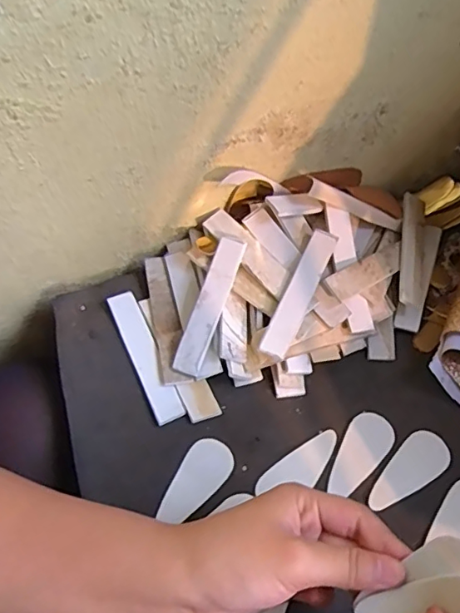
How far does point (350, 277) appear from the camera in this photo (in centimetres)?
38.8

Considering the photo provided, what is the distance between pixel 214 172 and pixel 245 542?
0.823 ft

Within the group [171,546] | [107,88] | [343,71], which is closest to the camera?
[171,546]

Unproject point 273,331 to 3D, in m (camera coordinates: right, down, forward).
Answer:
(0.031, 0.018, 0.373)

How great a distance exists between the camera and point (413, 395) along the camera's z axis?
38.2 cm

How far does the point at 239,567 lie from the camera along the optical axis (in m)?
0.25

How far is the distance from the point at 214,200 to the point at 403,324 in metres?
0.17

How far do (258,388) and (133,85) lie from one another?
213 mm

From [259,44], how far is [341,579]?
291 mm

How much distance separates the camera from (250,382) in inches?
15.37

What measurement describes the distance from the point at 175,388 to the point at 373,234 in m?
0.20

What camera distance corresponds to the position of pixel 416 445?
0.36 meters

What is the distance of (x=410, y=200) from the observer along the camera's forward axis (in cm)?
44.5

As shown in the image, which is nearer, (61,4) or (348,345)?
(61,4)

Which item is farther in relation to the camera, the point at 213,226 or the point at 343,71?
the point at 213,226

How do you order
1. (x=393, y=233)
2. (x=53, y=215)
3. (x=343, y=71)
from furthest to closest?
(x=393, y=233), (x=53, y=215), (x=343, y=71)

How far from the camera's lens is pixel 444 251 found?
44.5 cm

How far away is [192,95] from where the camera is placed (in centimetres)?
33.0

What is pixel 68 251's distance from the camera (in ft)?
1.37

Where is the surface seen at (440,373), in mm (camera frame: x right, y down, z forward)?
(153, 49, 373)

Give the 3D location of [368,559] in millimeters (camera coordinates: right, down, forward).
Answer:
(69, 127, 255)

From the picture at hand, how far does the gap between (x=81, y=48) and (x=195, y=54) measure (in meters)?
0.06

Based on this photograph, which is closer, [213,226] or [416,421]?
[416,421]
